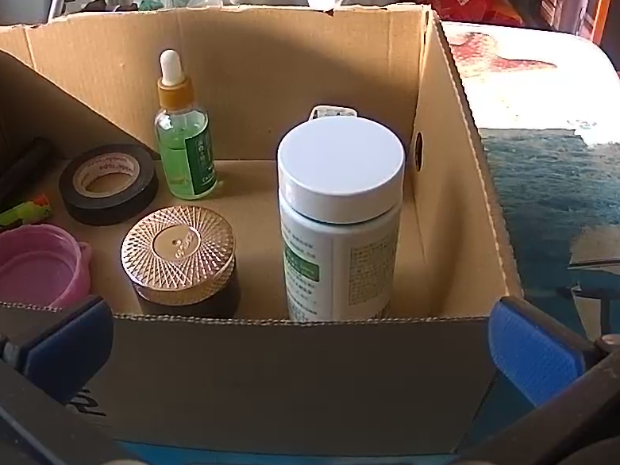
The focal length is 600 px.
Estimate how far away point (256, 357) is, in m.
0.183
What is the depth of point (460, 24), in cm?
57.3
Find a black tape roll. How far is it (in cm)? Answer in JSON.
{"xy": [112, 159], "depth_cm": 39.4}
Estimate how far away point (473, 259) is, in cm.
22.5
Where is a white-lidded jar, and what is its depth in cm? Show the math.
Location: (340, 167)
Opposite edges: (280, 218), (399, 218)
Span in the image = 399 - 280 = 119 px
Actual span ≈ 4.9 cm
Depth = focal length · actual span / span in the image = 600 · 4.9 / 119 = 24.7 cm
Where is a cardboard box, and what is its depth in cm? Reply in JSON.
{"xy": [398, 385], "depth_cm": 19.3}
